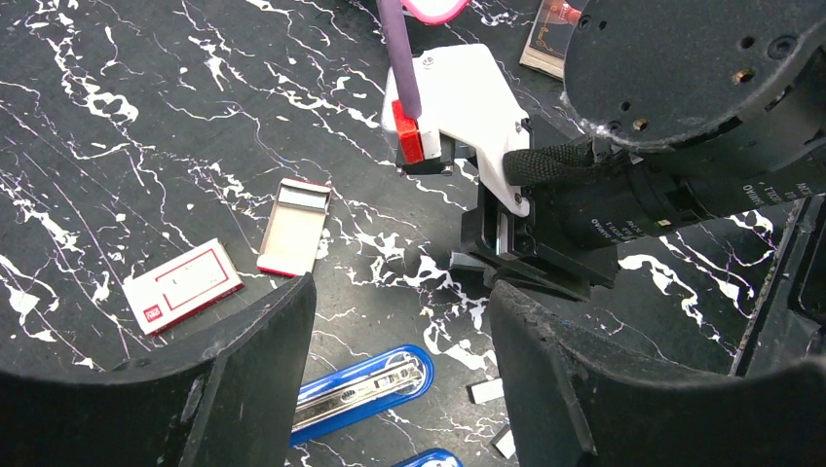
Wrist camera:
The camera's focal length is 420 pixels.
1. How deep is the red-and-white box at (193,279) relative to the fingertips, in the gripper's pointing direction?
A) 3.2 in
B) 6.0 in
A
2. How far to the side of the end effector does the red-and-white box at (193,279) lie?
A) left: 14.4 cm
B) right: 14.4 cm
A
